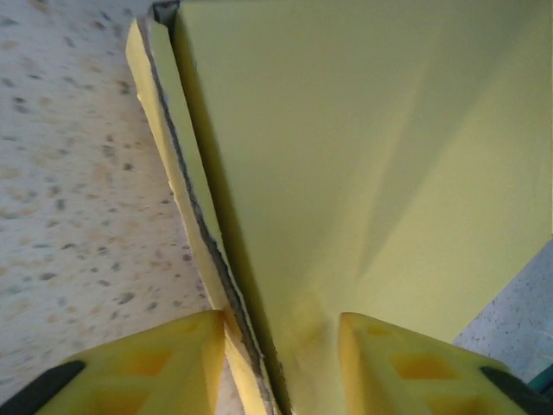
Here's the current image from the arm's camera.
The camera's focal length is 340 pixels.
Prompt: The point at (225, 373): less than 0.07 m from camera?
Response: nope

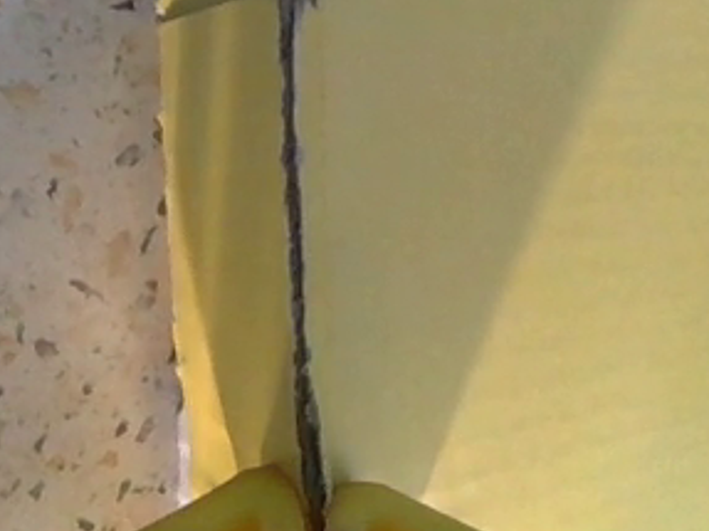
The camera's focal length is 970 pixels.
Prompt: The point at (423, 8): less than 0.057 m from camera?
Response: nope

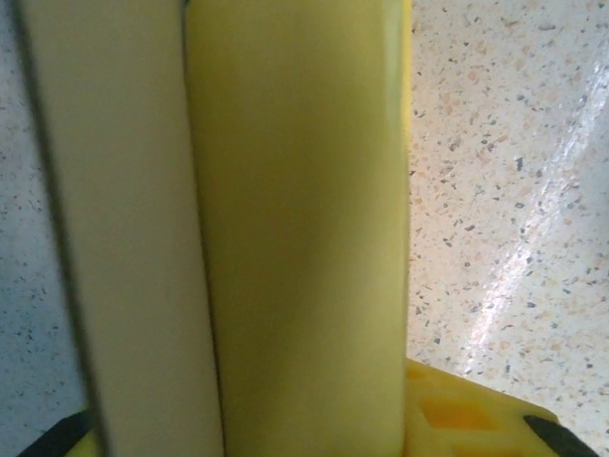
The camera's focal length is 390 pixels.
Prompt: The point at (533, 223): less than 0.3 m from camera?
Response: yep

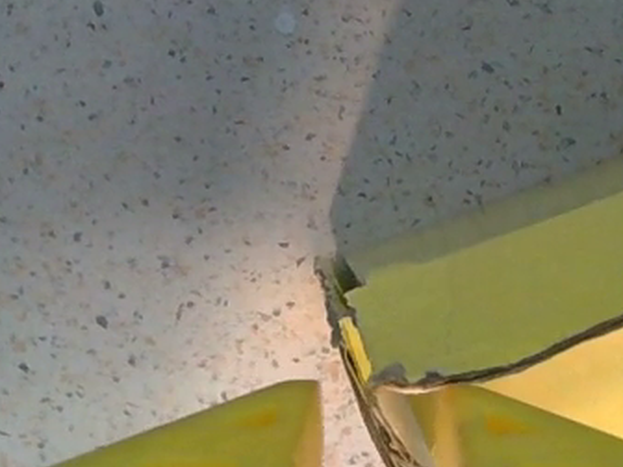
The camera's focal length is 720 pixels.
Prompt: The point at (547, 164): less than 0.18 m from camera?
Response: nope

